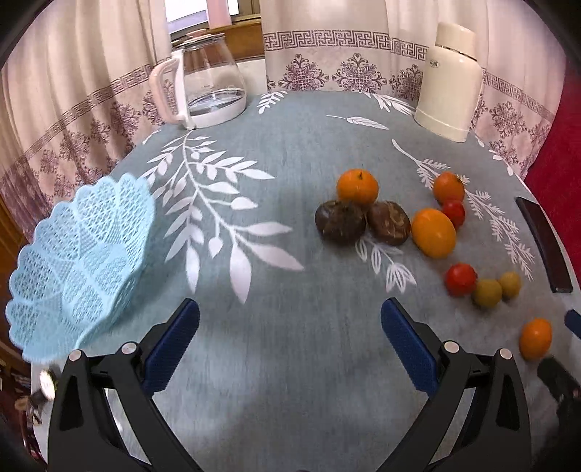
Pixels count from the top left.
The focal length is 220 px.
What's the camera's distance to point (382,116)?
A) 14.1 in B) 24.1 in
A) 14.1 in
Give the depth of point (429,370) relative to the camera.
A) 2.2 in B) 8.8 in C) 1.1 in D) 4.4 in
A) 2.2 in
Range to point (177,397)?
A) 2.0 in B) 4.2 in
B) 4.2 in
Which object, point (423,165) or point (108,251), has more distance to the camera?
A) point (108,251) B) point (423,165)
B) point (423,165)
